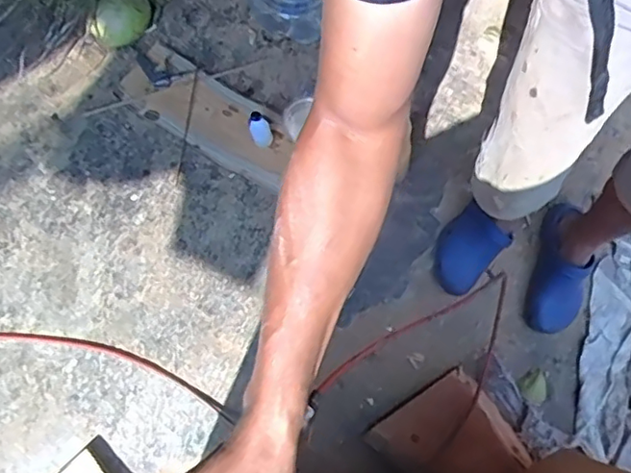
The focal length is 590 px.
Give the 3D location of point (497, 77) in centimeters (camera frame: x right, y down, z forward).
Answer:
(40.9, -35.6, 129.3)

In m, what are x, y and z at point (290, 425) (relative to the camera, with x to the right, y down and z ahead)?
(-0.018, 0.142, 0.454)

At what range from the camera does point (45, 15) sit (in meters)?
1.286

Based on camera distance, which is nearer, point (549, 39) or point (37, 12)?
point (549, 39)

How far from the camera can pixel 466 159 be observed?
1283mm

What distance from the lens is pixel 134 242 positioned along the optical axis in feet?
4.186

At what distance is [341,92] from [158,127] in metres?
1.004

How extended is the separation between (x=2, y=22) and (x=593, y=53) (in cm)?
120.1

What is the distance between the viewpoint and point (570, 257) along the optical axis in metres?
1.177

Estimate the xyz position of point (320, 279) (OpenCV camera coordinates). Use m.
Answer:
(0.005, 0.033, 0.468)

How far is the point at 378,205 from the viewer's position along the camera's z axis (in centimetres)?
49.0

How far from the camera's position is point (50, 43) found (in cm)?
133.0

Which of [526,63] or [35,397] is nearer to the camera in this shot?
[526,63]

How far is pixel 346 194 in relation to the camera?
1.542ft

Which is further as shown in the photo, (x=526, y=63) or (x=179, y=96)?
(x=179, y=96)

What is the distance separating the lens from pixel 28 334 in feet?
4.084

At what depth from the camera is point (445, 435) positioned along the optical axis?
3.858 feet

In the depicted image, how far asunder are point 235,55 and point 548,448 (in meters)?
1.081

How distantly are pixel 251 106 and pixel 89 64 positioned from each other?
0.386m

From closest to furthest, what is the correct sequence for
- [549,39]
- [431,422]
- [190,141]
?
[549,39], [431,422], [190,141]

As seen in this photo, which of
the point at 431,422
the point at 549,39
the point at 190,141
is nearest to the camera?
the point at 549,39

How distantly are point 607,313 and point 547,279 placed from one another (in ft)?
0.509

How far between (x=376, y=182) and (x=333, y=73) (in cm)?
10.6
